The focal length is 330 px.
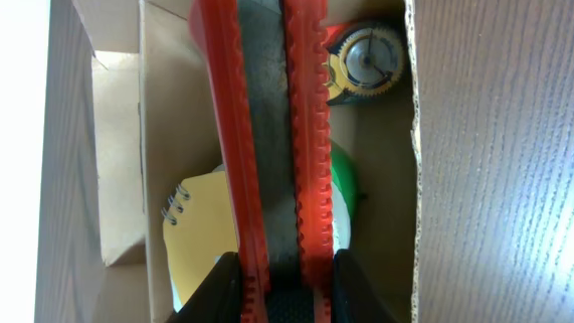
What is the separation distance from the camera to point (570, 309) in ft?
0.618

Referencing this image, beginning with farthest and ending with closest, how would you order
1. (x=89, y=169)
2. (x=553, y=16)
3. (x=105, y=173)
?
(x=89, y=169) > (x=105, y=173) > (x=553, y=16)

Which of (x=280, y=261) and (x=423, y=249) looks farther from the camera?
(x=423, y=249)

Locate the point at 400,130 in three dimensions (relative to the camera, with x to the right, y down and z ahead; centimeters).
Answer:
(7.5, -2.1, 21.7)

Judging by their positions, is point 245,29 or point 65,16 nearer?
point 245,29

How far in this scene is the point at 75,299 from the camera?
0.359 metres

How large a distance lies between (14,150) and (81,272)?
0.152 m

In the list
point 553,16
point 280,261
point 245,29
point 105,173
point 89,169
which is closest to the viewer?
point 245,29

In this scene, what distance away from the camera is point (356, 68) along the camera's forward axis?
0.195 metres

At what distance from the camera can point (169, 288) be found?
0.609 ft

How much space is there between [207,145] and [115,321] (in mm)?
128

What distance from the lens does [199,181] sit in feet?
0.559

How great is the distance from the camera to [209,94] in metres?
0.225

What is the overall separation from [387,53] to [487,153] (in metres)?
0.086

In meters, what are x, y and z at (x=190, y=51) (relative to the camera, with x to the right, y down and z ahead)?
(-0.062, -0.071, 0.208)

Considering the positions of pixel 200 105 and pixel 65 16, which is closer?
pixel 200 105

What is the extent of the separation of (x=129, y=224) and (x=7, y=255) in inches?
7.35

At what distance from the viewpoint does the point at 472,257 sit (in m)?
0.206

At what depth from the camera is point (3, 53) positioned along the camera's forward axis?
322 mm

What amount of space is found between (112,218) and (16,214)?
16.2 centimetres

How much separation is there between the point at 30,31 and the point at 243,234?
0.404m

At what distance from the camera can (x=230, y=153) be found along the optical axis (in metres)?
0.072

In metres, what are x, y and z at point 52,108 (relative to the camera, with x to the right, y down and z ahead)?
(-0.267, -0.061, 0.361)
